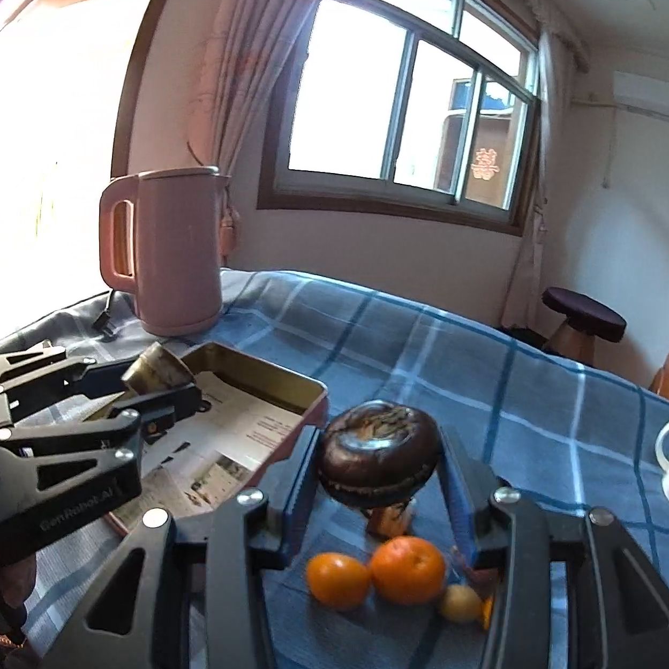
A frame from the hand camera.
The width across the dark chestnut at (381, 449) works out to 39 millimeters.
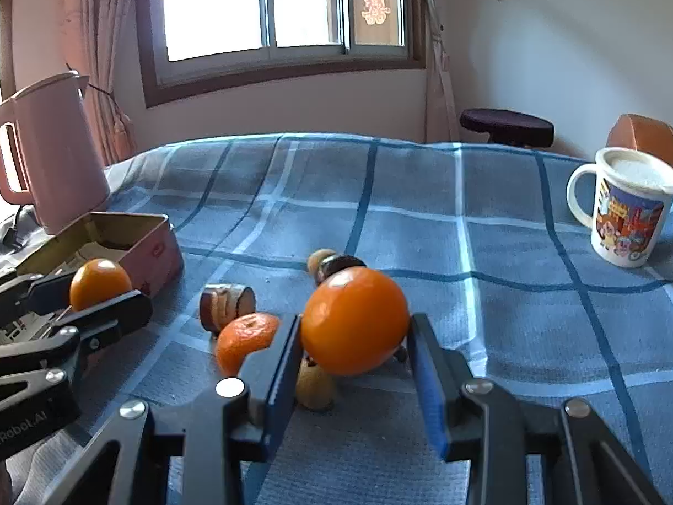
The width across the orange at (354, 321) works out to 38 millimeters.
